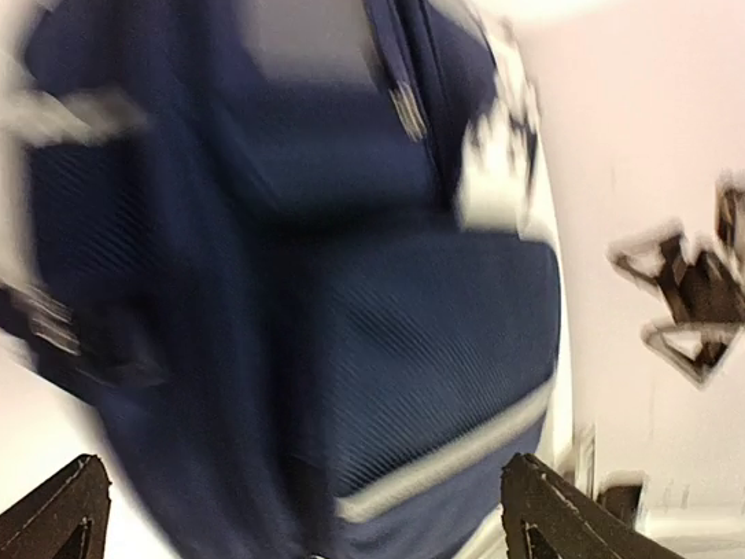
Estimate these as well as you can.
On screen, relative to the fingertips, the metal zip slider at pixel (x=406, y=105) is higher.
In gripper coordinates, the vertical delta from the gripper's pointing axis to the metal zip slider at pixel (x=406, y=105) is 6 centimeters up.
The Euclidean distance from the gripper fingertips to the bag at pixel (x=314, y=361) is 6 centimeters.
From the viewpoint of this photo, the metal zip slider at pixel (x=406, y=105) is 21 centimeters away.
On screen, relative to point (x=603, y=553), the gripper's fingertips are higher.
